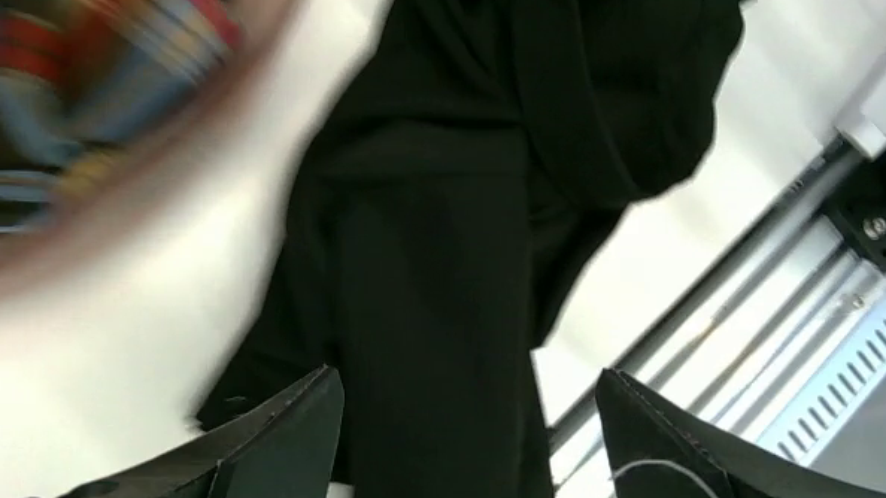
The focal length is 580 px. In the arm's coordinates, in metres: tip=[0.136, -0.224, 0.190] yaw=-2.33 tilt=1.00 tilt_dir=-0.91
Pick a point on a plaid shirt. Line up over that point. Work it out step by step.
Plaid shirt: pixel (114, 33)
Going straight down, the gripper lands at: (410, 382)
Offset right in the picture ≈ -0.116 m
Offset up in the picture ≈ 0.123 m
Picture right, in the arm's axes = (cos(yaw), sin(yaw)) = (cos(-2.33), sin(-2.33)) = (-0.688, -0.725)
Picture up, in the arm's axes = (-sin(yaw), cos(yaw)) = (0.725, -0.688)
Move = offset right × picture right + offset up × picture up = -0.116 × (-0.688, -0.725) + 0.123 × (0.725, -0.688) = (0.169, -0.001) m
Target = tip + move = (0.136, -0.224) + (0.169, -0.001) = (0.305, -0.225) m
Length of the move = √(0.169² + (-0.001)²) = 0.169 m
Lined up before the move (within 0.02 m)? 0.169 ≥ 0.02, so no
